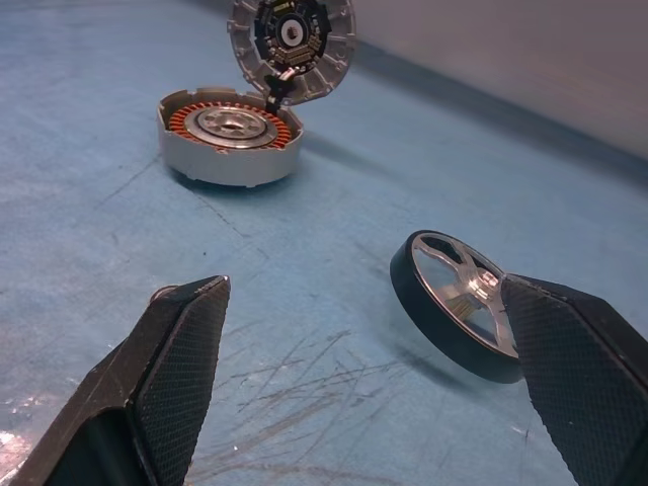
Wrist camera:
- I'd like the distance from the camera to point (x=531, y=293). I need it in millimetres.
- It's about 89 mm away.
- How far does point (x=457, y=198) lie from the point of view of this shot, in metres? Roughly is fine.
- Looks like 0.32 m.
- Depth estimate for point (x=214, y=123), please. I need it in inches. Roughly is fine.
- Around 10 in.
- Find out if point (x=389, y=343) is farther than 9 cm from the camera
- yes
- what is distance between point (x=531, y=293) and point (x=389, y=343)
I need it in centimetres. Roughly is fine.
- Looks like 12 cm.
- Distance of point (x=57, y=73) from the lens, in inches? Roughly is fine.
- The depth is 12 in.
